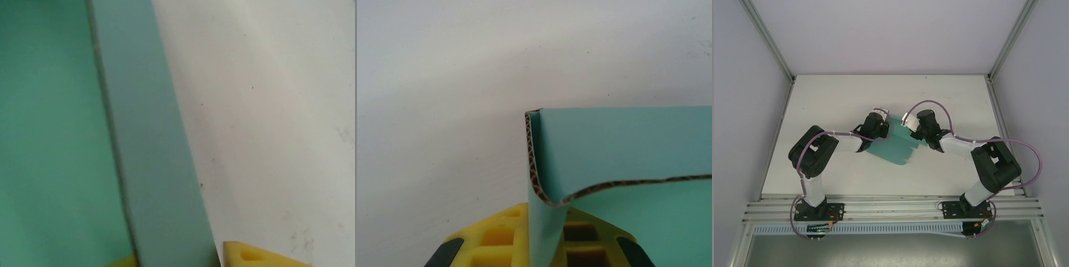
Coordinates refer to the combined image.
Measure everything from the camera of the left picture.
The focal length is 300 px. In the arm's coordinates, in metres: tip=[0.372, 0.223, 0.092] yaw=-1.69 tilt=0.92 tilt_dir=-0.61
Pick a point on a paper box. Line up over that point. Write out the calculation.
Paper box: pixel (160, 150)
Going straight down, the gripper lands at: (113, 250)
Offset right in the picture ≈ -0.021 m (as if seen from straight overhead; perspective puts the point's pixel right of the landing spot)
Offset up in the picture ≈ 0.026 m
Picture right, in the arm's axes = (cos(yaw), sin(yaw)) = (cos(-1.69), sin(-1.69)) = (-0.119, -0.993)
Picture up, in the arm's axes = (-sin(yaw), cos(yaw)) = (0.993, -0.119)
Move = offset right × picture right + offset up × picture up = -0.021 × (-0.119, -0.993) + 0.026 × (0.993, -0.119) = (0.028, 0.018) m
Target = tip + move = (0.372, 0.223) + (0.028, 0.018) = (0.400, 0.241) m
Distance to move = √(0.028² + 0.018²) = 0.033 m
Lined up already (within 0.02 m)? 0.033 ≥ 0.02, so no
